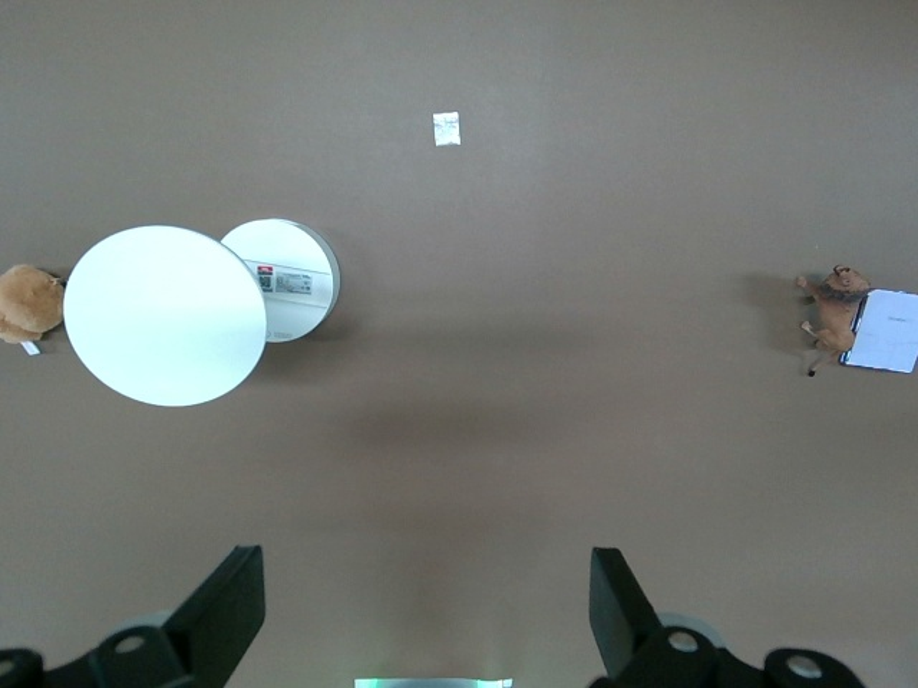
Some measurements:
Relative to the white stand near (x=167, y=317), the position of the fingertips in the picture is lower.
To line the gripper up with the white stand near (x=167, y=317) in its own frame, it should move 179 mm to the left and 66 mm up.
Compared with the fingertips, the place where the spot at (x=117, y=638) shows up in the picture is lower.
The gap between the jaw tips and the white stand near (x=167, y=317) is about 273 mm.
